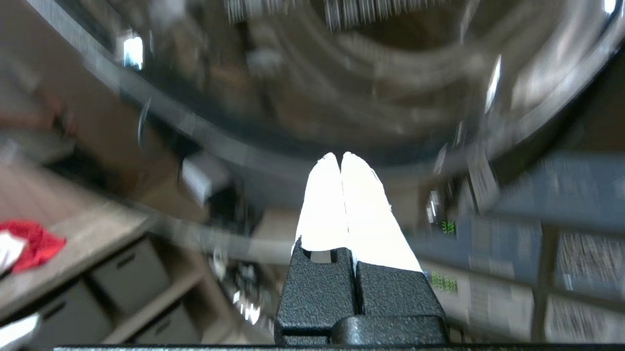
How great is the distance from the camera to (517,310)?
505 millimetres

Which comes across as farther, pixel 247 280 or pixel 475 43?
pixel 247 280

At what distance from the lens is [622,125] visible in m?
0.323

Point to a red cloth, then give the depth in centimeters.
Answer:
[30, 243], 129.1 centimeters

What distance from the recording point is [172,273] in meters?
1.651

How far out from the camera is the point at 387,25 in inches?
17.93

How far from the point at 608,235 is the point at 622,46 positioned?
224 mm

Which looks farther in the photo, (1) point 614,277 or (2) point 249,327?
(2) point 249,327

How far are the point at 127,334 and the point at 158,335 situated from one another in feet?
0.477

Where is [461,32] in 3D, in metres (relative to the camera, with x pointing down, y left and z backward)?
(-0.189, -0.198, -0.410)

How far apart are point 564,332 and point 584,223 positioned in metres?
0.213

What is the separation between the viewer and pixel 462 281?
53.9cm

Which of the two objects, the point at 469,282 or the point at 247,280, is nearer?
the point at 469,282

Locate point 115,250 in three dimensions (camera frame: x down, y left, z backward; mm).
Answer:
(329, 859, -1385)

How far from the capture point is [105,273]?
4.500ft

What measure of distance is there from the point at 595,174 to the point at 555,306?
231 millimetres

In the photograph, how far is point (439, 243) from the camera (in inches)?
20.84

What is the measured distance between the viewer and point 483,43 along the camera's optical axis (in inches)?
15.75
